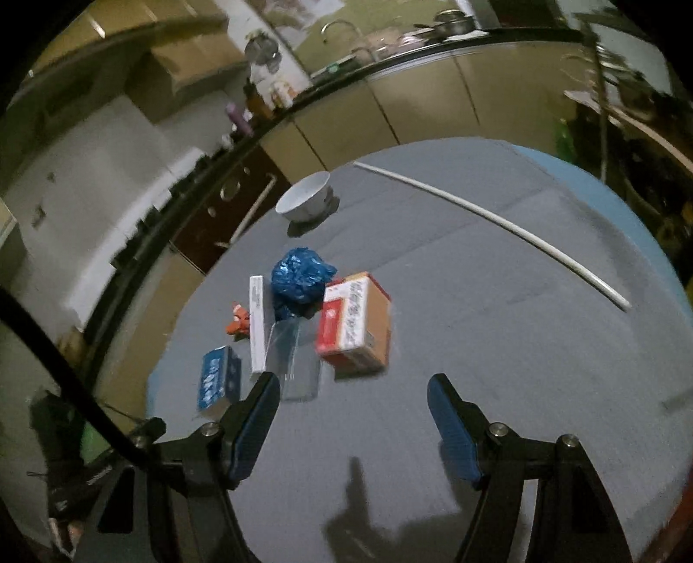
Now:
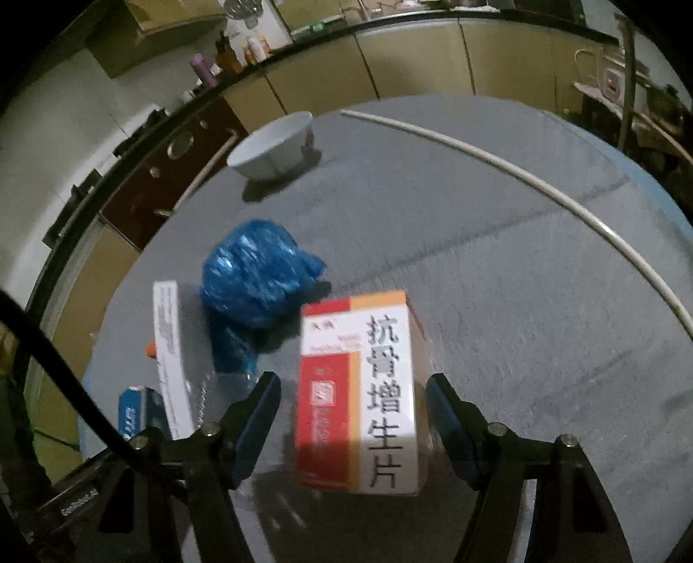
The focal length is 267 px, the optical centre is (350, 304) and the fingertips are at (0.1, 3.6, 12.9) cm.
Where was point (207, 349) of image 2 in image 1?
[274, 312]
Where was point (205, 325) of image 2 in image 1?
[272, 302]
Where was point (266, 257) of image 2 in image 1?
[304, 265]
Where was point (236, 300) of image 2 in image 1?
[290, 286]
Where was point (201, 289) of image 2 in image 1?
[271, 282]
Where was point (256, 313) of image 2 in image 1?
[301, 293]
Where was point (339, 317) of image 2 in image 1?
[340, 285]
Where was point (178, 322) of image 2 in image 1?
[262, 294]
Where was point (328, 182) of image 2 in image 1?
[343, 222]
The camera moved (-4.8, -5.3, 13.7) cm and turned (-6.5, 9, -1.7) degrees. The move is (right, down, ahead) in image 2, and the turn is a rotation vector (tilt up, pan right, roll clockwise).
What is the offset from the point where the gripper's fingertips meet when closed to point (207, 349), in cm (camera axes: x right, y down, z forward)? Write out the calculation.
In image 1: (274, 312)
Lens distortion: noticeable, but triangulation still works here
Without the rotation = (274, 312) rotated by (6.5, -9, 1.7) degrees = (226, 278)
Parallax in y = 278 − 349 = -71 px
Pixels from centre = 278 − 304 = -26 px
Depth = (focal length × move down − pixels from centre × move ahead) / parallax = (267 × (-5.3) − (-26) × 13.7) / (-71) = (-1415.1 − (-356.2)) / (-71) = -1058.9 / (-71) = 14.9 cm
Right of the camera ≈ -9.0 cm
Down from the camera ≈ 2.8 cm
From the fingertips = (right, down, depth) − fingertips = (-9.0, 2.8, 14.9) − (0.1, 3.6, 12.9) = (-9.1, -0.8, 2.0) cm
Between the fingers? no
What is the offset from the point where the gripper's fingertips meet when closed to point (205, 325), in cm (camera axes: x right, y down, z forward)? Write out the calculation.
In image 1: (272, 302)
Lens distortion: noticeable, but triangulation still works here
Without the rotation = (272, 302) rotated by (6.5, -9, 1.7) degrees = (224, 267)
Parallax in y = 267 − 325 = -58 px
Pixels from centre = 267 − 304 = -37 px
Depth = (focal length × move down − pixels from centre × move ahead) / parallax = (267 × (-5.3) − (-37) × 13.7) / (-58) = (-1415.1 − (-506.9)) / (-58) = -908.2 / (-58) = 15.7 cm
Right of the camera ≈ -9.5 cm
Down from the camera ≈ 1.4 cm
From the fingertips = (right, down, depth) − fingertips = (-9.5, 1.4, 15.7) − (0.1, 3.6, 12.9) = (-9.6, -2.2, 2.8) cm
Between the fingers? no
